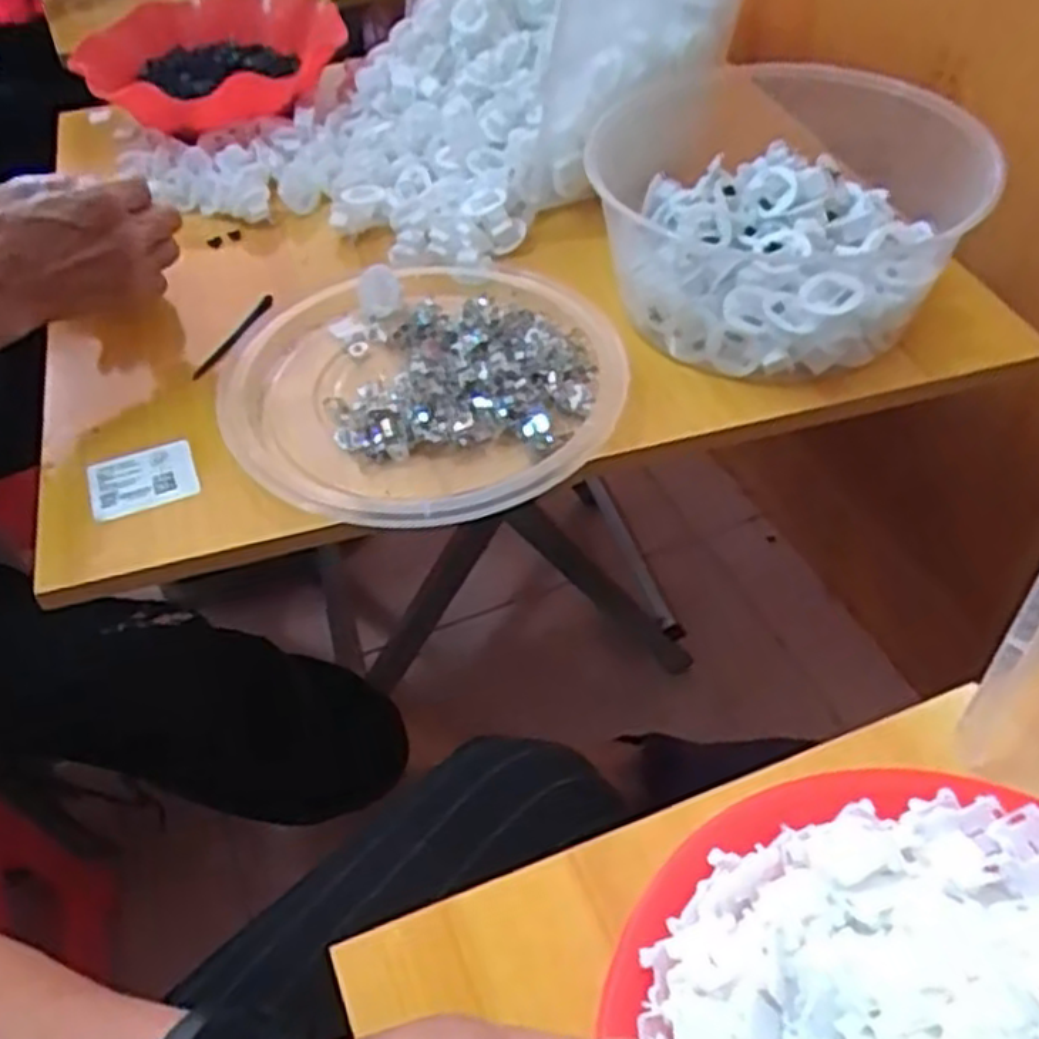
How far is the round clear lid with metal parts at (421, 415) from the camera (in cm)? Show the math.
Edge pixels: (215, 399), (628, 396)
Physical size ≈ 25.1 cm
Apparent size = √((628 − 215)² + (399 − 396)²) = 413 px
Focal length ≈ 990 px
Distance = focal length × physical size / apparent size = 990 × 25.1 / 413 = 60.2 cm
